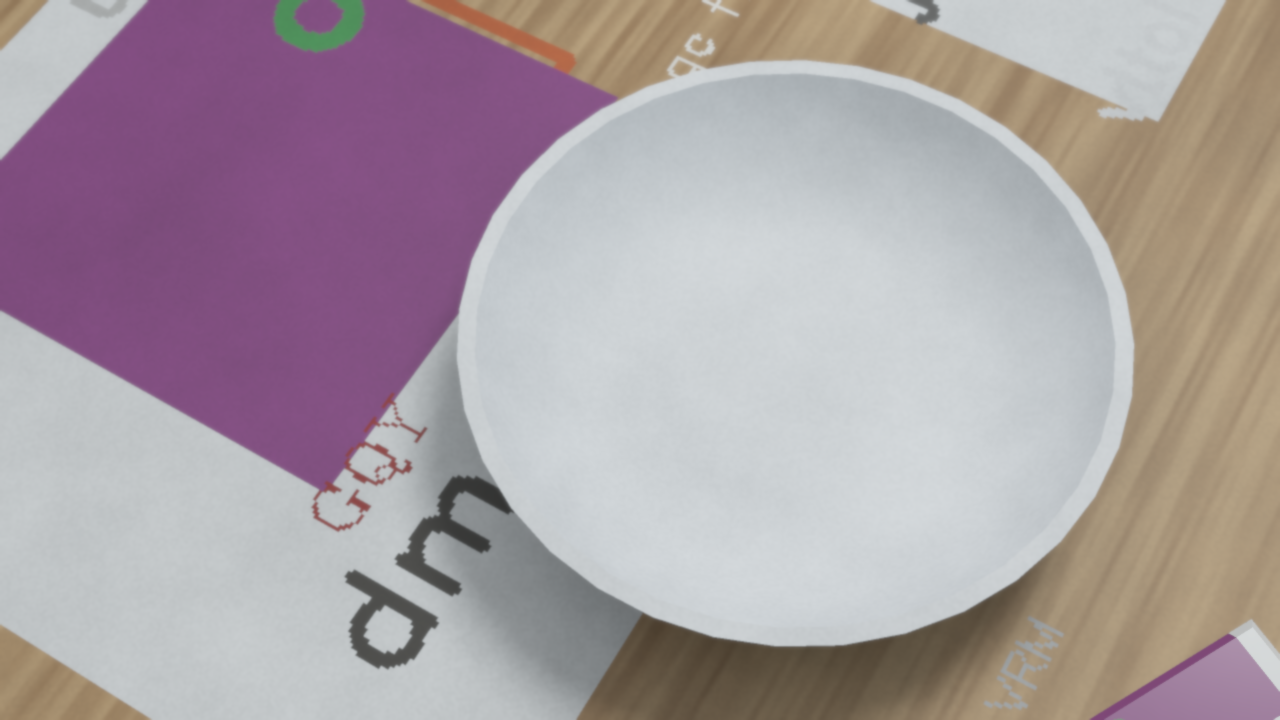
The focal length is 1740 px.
- depth of the bowl @ 795,353: 31.0 centimeters
- camera-nearest of the point at 70,296 and the point at 928,617: the point at 928,617
- the point at 158,719 to the bowl @ 795,353 dist: 12.5 centimeters
- the point at 928,617 to the point at 694,327 straight line: 7.4 centimeters
- distance camera to the point at 788,545: 29.1 centimeters
- viewer distance to the point at 694,327: 31.3 centimeters
- the point at 562,441 depth (from camera): 29.7 centimeters
- Euclidean the point at 622,517–the point at 788,545: 2.8 centimeters
